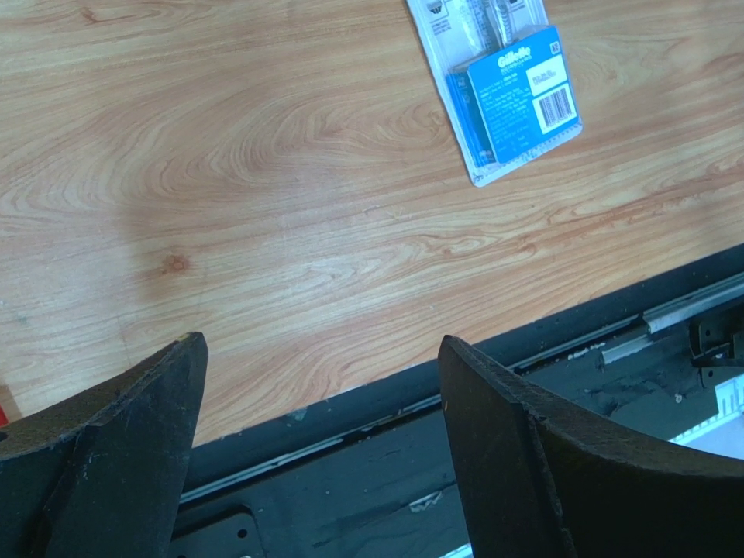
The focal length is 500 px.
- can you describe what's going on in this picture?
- a gripper with two dark jaws is held over a wood-grain surface, with a blue and clear gillette package lying near the top. a dark frame with metal rails runs along the lower right edge, and a bit of something red peeks in at the left.
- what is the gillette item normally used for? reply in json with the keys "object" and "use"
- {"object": "gillette pack", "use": "shaving"}
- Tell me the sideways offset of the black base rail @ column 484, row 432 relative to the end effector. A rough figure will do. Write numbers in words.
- right: thirty-four millimetres
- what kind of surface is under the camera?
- a light wood-grain tabletop
